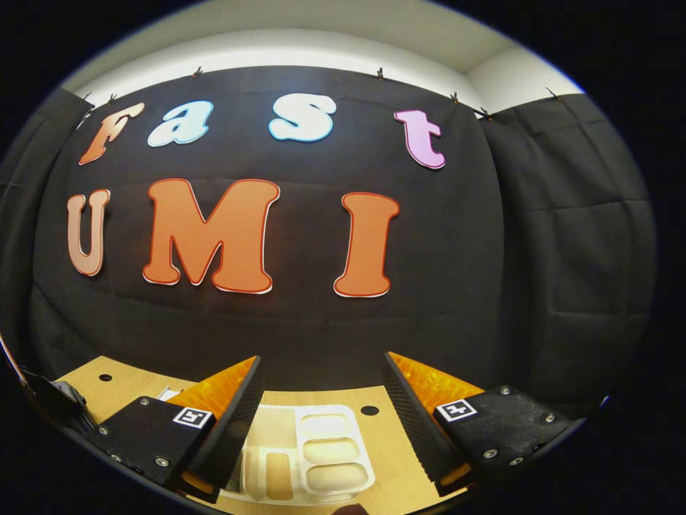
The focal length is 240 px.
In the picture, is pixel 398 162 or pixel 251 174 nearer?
pixel 251 174

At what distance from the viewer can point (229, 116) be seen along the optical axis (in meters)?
0.488

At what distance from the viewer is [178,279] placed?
0.475 meters

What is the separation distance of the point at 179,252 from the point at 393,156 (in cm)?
66.0

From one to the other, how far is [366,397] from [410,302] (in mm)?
358

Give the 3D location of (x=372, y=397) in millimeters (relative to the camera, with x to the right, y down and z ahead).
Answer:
(107, 484, 587)

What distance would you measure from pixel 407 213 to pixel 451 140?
0.430 metres

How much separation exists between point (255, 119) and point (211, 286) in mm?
534

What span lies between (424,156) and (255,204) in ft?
1.784

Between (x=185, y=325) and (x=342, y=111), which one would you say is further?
(x=342, y=111)

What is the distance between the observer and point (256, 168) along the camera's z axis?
0.509 m

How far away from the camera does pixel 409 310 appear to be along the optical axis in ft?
2.104

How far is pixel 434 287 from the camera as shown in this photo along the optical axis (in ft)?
2.165

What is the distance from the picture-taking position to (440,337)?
68.2 centimetres

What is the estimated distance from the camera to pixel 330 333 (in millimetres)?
590

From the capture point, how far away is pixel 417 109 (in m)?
0.650

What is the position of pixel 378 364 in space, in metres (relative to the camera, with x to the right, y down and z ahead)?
(0.119, 0.372, 0.641)

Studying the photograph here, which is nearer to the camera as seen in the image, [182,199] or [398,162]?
[182,199]

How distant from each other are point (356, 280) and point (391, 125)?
0.555 meters

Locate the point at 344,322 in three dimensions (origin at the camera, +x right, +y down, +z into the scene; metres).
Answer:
(0.008, 0.196, 0.595)

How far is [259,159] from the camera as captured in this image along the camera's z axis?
51.1cm
